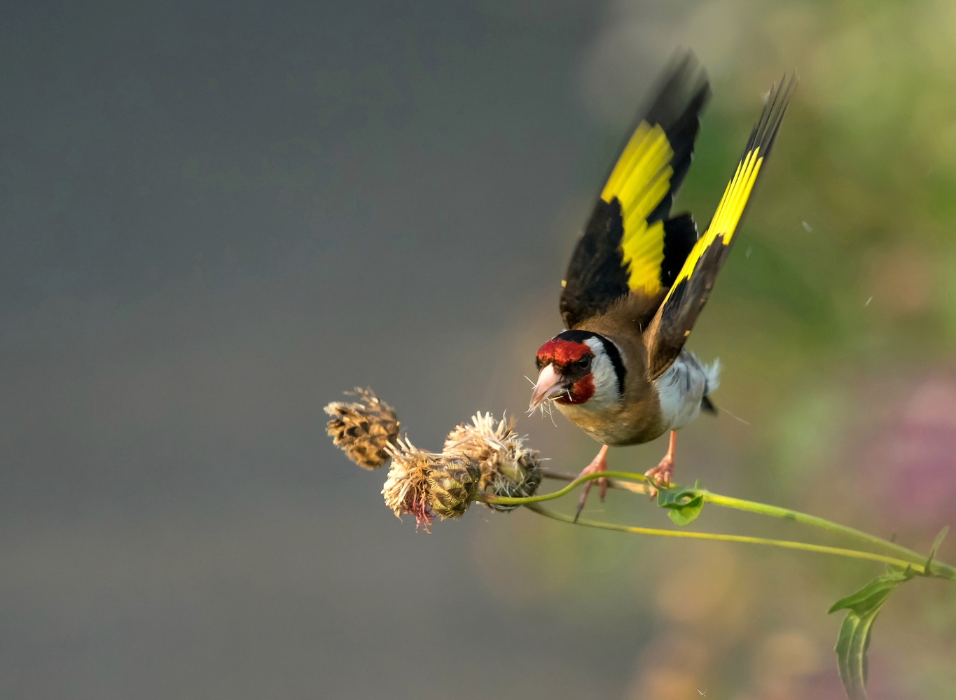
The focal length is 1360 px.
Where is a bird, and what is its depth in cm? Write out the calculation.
Position in the image: (647, 280)
Opposite edges: (575, 516), (701, 66)
Apparent size = √((701 − 575)² + (516 − 66)²) = 467 px
True size ≈ 15.1 cm
Depth = focal length × true size / apparent size = 1360 × 15.1 / 467 = 44.0 cm
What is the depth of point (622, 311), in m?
0.446
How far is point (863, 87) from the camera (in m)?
0.512
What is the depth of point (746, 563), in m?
0.599
